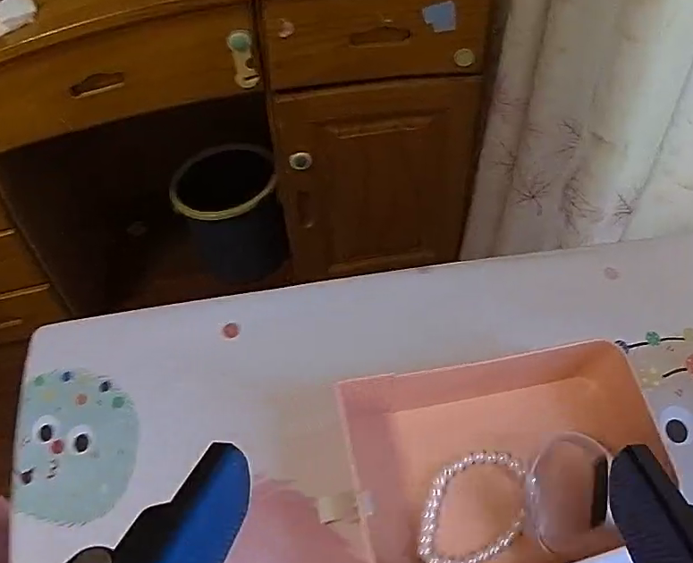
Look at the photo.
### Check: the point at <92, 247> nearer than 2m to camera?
Yes

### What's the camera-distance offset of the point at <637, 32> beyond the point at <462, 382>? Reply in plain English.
Estimated 0.100m.

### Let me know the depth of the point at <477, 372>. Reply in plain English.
It's 0.313m away.

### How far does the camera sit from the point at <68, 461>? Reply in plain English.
About 0.327m from the camera.

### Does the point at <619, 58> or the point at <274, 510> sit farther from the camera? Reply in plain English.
The point at <619, 58>.

